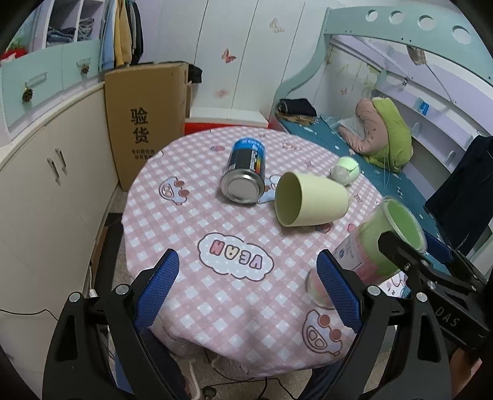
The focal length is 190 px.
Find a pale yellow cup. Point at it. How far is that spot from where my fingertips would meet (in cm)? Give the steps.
Where the fingertips would meet: at (246, 250), depth: about 13.1 cm
Pale yellow cup: at (311, 200), depth: about 23.8 cm
Forward = object depth - fingertip depth = 23.8 - 13.1 = 10.7 cm
Right of the fingertips: about 8.5 cm
Down from the fingertips: about -3.5 cm
Total distance = sqrt(forward^2 + right^2 + down^2) = sqrt(10.7^2 + 8.5^2 + (-3.5)^2) = 14.1 cm
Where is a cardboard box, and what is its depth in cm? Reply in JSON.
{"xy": [144, 120], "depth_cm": 87.3}
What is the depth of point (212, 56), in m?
1.24
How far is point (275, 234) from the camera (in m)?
0.27
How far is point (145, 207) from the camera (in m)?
0.26
